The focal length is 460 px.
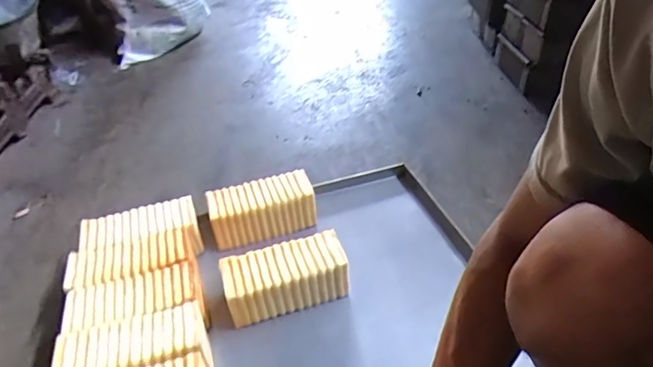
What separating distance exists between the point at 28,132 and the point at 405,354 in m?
1.095

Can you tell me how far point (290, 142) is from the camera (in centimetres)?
113.8

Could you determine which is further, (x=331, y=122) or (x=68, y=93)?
(x=68, y=93)

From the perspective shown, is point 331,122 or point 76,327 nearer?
point 76,327

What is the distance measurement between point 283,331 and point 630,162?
545 millimetres

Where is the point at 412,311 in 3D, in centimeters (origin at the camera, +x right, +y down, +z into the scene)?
(13.6, 20.3, 73.4)

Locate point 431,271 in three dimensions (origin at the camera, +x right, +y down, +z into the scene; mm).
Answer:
(181, 153, 799)

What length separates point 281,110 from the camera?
1.257 metres

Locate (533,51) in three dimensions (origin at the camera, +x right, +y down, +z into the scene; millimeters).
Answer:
(525, -336, 1177)

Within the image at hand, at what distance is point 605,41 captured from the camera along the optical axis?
0.858 ft

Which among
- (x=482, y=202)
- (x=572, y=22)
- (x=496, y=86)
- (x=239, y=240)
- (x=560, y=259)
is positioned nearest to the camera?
(x=560, y=259)

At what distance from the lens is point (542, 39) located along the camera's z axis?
1.158m

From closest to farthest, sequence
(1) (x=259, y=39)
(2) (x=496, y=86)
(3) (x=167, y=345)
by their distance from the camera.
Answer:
(3) (x=167, y=345) < (2) (x=496, y=86) < (1) (x=259, y=39)

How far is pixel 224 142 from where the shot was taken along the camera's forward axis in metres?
1.206

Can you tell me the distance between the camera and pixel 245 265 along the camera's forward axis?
2.414 ft

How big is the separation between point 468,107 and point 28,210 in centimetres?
104.8

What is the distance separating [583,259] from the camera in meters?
0.275

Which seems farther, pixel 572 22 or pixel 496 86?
pixel 496 86

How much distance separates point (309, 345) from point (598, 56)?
1.823ft

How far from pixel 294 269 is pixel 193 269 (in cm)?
15.8

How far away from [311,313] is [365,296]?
0.097 meters

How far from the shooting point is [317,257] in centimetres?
73.9

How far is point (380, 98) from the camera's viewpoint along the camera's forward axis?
127.8 cm
